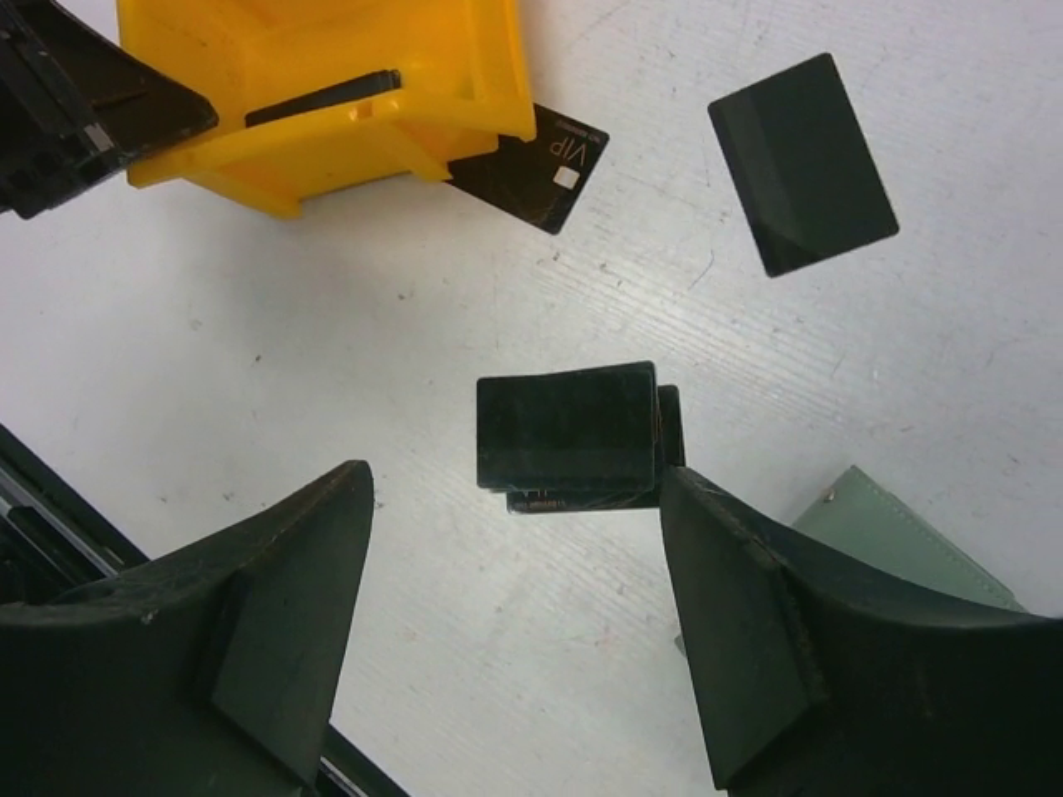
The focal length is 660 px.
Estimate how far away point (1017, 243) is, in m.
0.246
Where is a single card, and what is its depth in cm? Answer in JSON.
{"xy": [801, 161], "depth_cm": 27.5}
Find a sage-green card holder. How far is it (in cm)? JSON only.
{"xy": [906, 538], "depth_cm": 25.0}
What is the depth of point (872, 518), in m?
0.255
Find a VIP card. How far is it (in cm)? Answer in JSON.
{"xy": [540, 166], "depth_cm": 31.7}
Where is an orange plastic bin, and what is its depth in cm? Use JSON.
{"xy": [334, 68], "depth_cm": 35.4}
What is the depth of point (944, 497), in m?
0.250
